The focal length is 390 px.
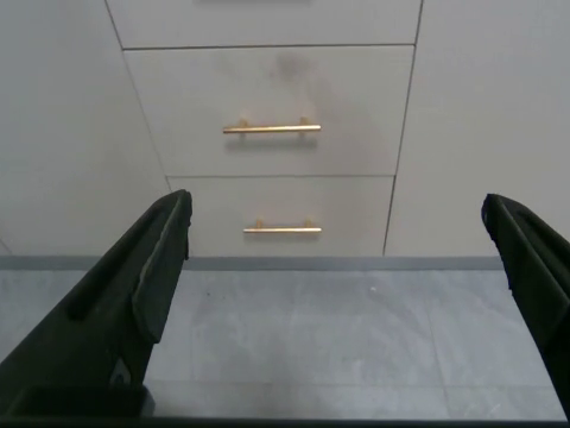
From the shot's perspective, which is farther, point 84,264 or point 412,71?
point 84,264

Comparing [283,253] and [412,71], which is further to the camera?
[283,253]

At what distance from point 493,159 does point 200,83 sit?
0.52 metres

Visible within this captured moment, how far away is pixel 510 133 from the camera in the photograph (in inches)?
24.94

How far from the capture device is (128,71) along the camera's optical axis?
0.60 metres

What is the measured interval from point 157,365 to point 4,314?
0.39m

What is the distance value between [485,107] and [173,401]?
733 millimetres

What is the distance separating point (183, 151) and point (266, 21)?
0.27 meters

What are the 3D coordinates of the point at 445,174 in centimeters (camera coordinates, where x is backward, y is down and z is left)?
(-70.3, -7.5, -29.9)

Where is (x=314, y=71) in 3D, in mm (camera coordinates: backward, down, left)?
(-578, -213, -44)

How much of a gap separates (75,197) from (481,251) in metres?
0.87

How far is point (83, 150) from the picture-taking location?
0.71m

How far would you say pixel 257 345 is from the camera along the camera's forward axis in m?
0.78

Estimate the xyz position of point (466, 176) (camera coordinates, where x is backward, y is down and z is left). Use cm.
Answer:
(-70.4, -7.1, -33.9)

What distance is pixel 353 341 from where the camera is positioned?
77.3 cm

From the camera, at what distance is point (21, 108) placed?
0.66 metres

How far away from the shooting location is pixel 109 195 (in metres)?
0.79

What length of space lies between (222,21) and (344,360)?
61.7cm

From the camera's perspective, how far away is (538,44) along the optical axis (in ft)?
1.74

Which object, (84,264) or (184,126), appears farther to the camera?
(84,264)

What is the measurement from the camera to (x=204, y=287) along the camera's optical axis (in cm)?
87.8
